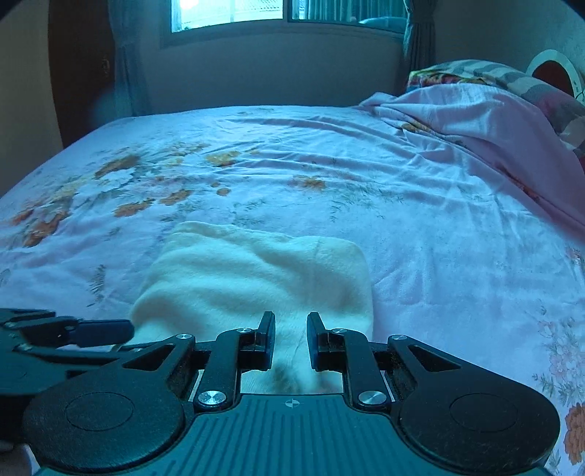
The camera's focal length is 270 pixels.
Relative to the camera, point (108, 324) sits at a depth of 155 millimetres.
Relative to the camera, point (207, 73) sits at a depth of 1416 millimetres.
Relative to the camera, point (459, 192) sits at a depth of 388 millimetres.
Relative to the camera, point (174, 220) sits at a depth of 324 millimetres.
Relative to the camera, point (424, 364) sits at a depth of 74 millimetres.
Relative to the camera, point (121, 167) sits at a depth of 495 millimetres.
